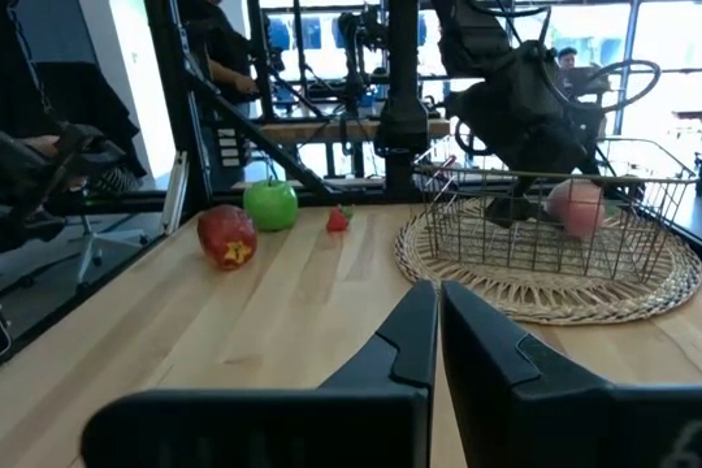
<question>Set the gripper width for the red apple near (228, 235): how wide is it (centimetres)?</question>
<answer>6.3 centimetres</answer>
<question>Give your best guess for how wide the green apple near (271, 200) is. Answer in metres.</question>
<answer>0.076 metres</answer>
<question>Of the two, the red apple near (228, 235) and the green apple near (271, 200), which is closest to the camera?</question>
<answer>the red apple</answer>
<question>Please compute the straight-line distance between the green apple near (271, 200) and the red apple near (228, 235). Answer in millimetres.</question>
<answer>125 millimetres</answer>
